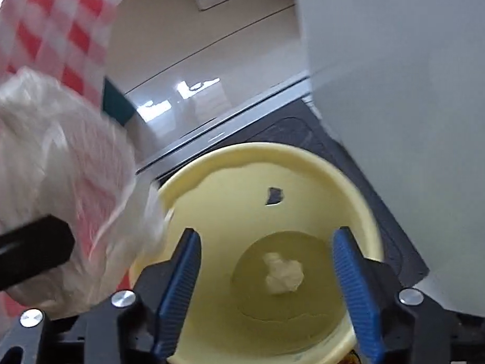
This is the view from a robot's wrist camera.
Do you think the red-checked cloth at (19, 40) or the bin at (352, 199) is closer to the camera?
The bin, I think.

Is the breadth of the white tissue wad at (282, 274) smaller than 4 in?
yep

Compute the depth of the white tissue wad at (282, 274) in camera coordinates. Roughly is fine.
44 cm from the camera.

